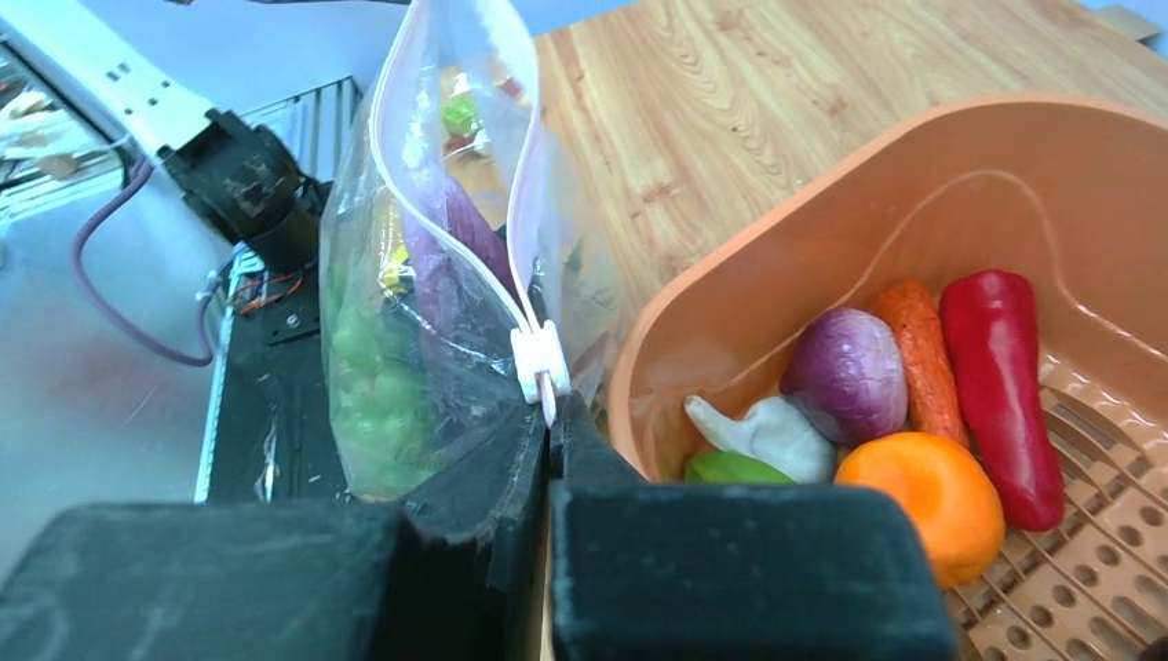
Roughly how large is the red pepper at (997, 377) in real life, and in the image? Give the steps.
Physical span ≈ 13.7 cm
Edge pixels: (981, 271), (1022, 528)
Span in the image = sqrt((1022 - 981)^2 + (528 - 271)^2) = 260 px
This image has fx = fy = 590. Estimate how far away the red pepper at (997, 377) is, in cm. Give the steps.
Depth = focal length * physical span / span in the image = 590 * 13.7 / 260 = 31.1 cm
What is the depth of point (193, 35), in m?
0.681
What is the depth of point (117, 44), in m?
0.439
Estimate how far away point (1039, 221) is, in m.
0.306
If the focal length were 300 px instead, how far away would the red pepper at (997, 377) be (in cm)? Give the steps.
Depth = focal length * physical span / span in the image = 300 * 13.7 / 260 = 15.8 cm
